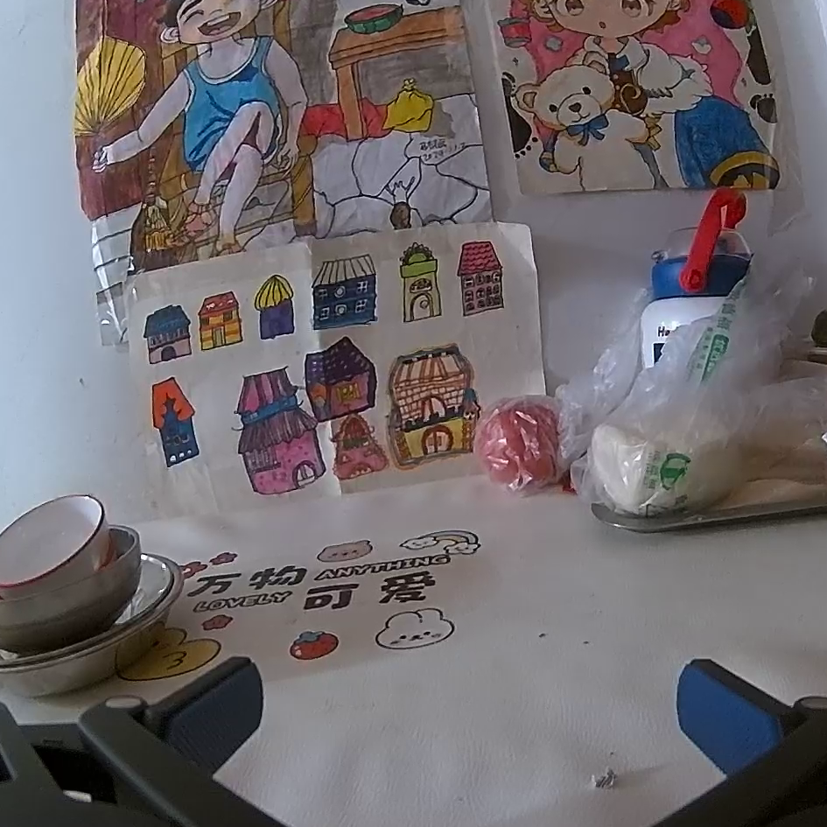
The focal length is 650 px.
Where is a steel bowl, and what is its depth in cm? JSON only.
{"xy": [55, 599], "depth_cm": 29.1}
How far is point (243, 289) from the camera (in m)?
0.517
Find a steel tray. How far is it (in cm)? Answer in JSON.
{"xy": [795, 503], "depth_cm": 37.1}
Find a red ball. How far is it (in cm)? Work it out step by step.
Pixel: (519, 446)
Edges: (514, 398), (523, 491)
Size in pixels = sqrt((523 - 514)**2 + (491 - 398)**2) = 93 px
True size ~ 7.2 cm
Depth = focal length * true size / size in pixels = 650 * 7.2 / 93 = 50.3 cm
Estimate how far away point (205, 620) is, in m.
0.371
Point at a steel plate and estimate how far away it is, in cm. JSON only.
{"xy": [59, 656], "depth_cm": 27.5}
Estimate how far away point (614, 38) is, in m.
0.459
